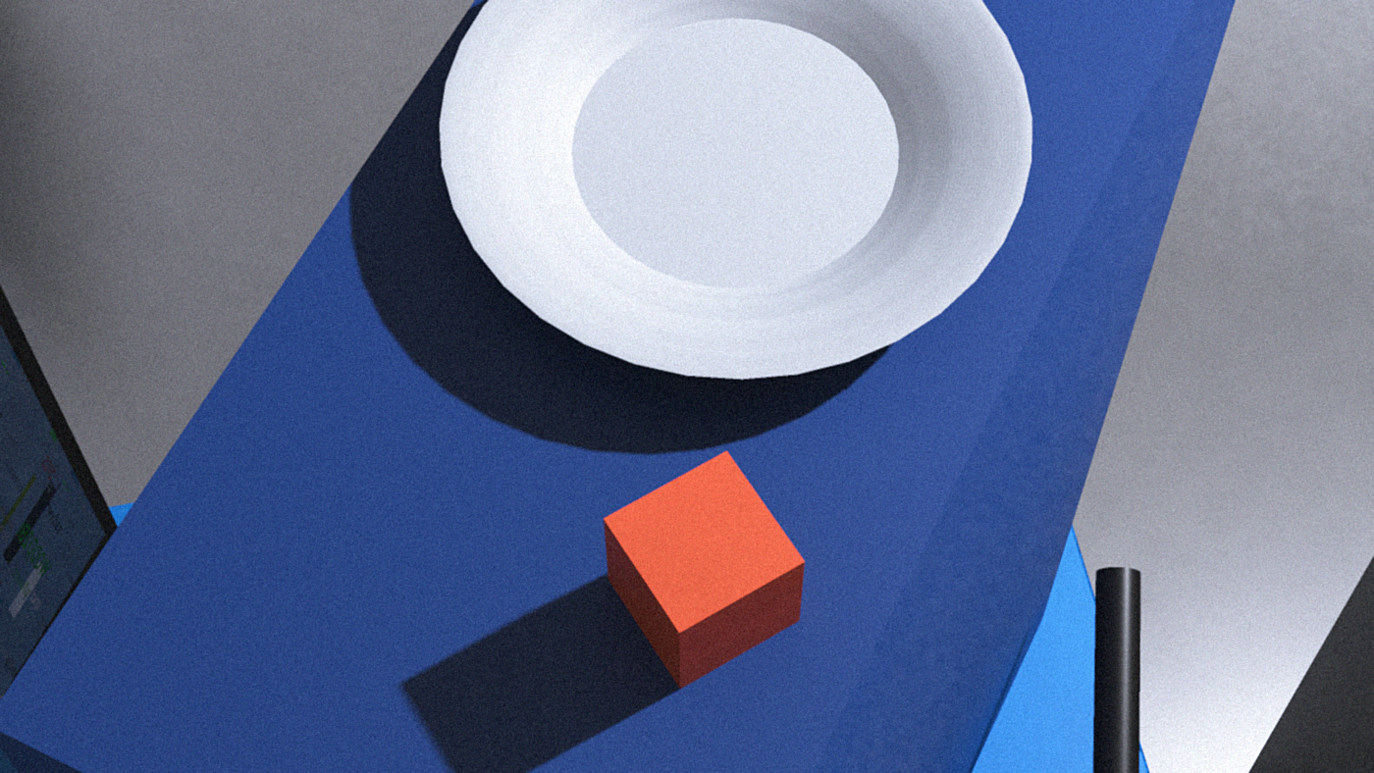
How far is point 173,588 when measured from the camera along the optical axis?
0.594 m

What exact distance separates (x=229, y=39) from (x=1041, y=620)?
62.43 inches

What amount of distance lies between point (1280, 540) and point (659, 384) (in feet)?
5.890

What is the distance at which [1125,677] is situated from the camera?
1137 millimetres

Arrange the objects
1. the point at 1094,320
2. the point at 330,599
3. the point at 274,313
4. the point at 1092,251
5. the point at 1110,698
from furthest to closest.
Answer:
the point at 1110,698 > the point at 1094,320 > the point at 1092,251 > the point at 274,313 > the point at 330,599

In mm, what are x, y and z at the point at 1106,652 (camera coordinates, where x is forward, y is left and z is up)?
(1143, -200, -127)

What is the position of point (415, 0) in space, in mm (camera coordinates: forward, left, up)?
(2638, 299, 426)

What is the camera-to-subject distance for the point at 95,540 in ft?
3.743

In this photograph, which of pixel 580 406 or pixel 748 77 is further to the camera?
pixel 748 77

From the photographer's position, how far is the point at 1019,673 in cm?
126.2

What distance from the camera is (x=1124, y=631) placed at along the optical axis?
1144mm

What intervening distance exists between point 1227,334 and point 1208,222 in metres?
0.136

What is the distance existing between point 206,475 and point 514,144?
12.1 centimetres

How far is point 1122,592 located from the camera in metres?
1.150

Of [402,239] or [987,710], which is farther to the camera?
[987,710]

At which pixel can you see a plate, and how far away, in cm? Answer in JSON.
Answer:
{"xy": [736, 171], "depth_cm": 64.9}

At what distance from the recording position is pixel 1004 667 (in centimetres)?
113.0

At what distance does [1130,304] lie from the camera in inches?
36.87
